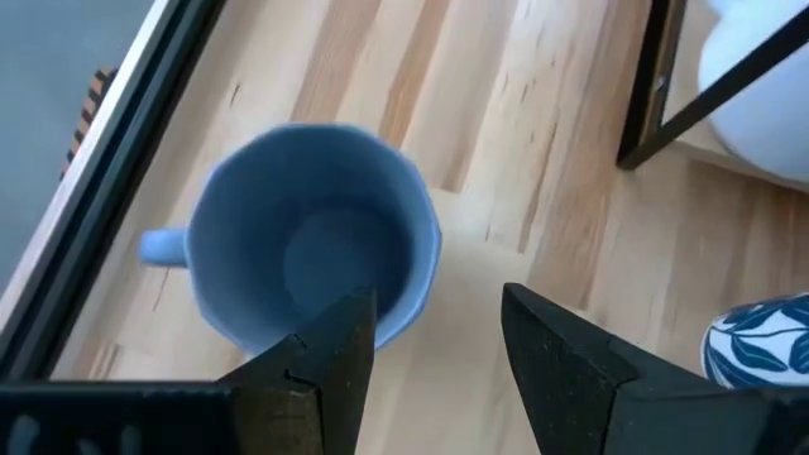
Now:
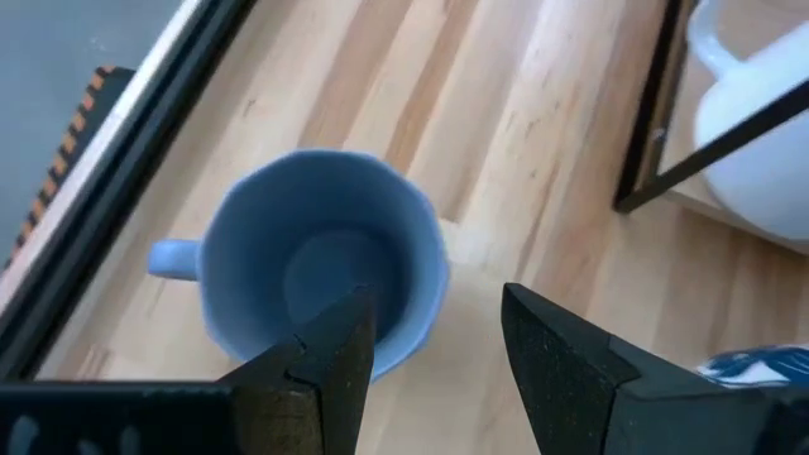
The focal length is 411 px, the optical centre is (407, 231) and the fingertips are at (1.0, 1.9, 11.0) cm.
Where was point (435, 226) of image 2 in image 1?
[429, 203]
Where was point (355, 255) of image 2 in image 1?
[353, 232]
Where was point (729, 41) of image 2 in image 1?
out of view
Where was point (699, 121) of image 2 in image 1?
[702, 66]
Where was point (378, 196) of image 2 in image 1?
[370, 170]
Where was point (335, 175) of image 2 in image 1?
[322, 150]
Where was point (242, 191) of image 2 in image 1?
[223, 174]
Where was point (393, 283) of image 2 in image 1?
[390, 255]
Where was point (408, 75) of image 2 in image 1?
[397, 44]
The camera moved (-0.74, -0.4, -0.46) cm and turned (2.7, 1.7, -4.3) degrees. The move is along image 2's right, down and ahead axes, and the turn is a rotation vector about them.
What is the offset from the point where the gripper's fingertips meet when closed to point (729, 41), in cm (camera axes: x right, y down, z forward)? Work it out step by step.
In image 1: out of view, so can't triangulate
Depth by eye ≈ 24.2 cm
Right of the camera ≈ 19.3 cm
Down from the camera ≈ -11.4 cm
From the fingertips = (right, down, depth) - fingertips = (19.3, -11.4, 24.2) - (1.0, 1.9, 11.0) = (18.3, -13.3, 13.2) cm
Between the fingers? no
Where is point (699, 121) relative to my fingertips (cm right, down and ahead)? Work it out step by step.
In image 1: (702, 66)
Lens distortion: small
With the camera's turn undone = (702, 66) rotated by (-2.7, -1.7, 4.3) degrees = (690, 112)
Disparity in x = 690 - 699 = -9 px, too small to triangulate
Depth by eye ≈ 22.8 cm
Right of the camera ≈ 16.5 cm
Down from the camera ≈ -6.2 cm
From the fingertips = (right, down, depth) - fingertips = (16.5, -6.2, 22.8) - (1.0, 1.9, 11.0) = (15.5, -8.1, 11.8) cm
Between the fingers? no
